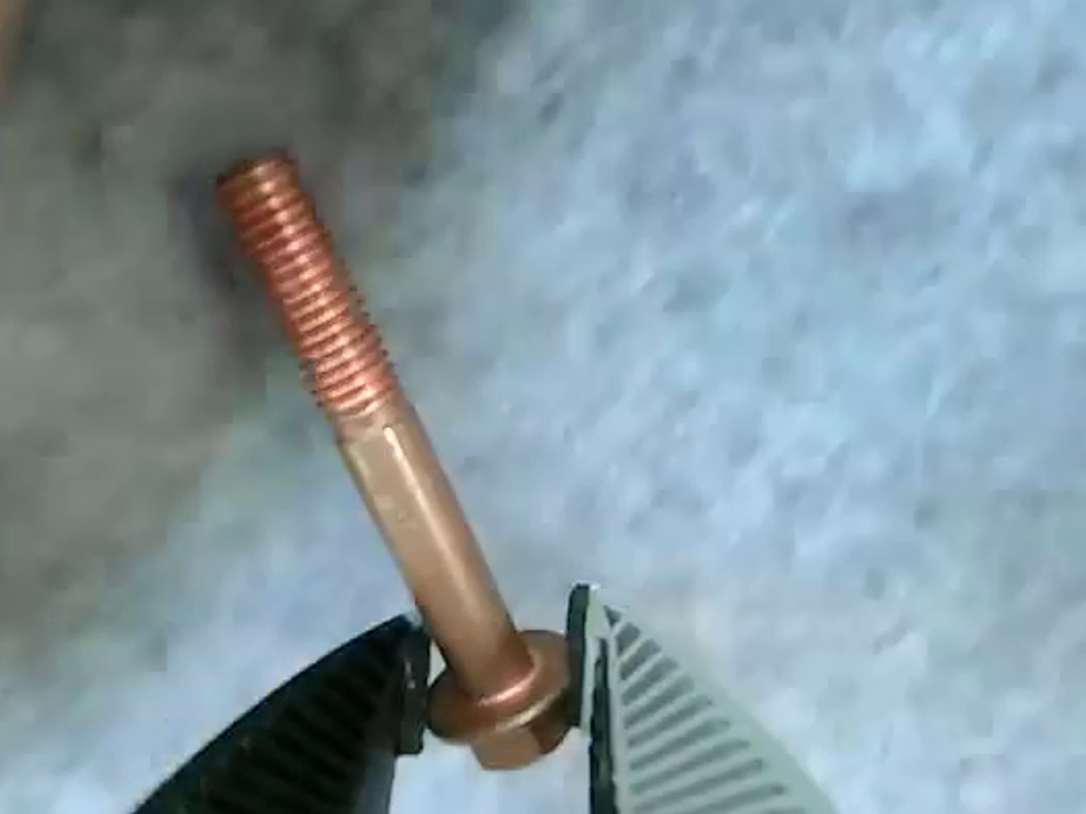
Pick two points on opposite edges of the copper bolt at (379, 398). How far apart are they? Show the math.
Actual size ≈ 7.5 cm
Edge pixels: (282, 158), (527, 763)
Apparent size = √((527 - 282)² + (763 - 158)²) = 653 px
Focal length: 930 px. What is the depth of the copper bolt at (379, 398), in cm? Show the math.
Depth = focal length · actual size / apparent size = 930 · 7.5 / 653 = 10.7 cm
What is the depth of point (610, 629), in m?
0.12
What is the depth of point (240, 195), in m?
0.09
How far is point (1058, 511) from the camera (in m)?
0.13
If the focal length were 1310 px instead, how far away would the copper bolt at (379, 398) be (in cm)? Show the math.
Depth = focal length · actual size / apparent size = 1310 · 7.5 / 653 = 15.0 cm
